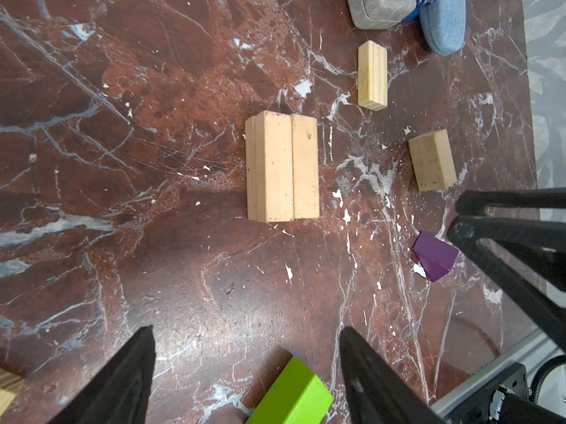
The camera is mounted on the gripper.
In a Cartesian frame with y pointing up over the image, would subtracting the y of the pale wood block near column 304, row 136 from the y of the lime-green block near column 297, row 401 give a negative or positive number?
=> Negative
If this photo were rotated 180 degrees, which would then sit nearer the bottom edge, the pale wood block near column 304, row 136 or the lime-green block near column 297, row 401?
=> The pale wood block
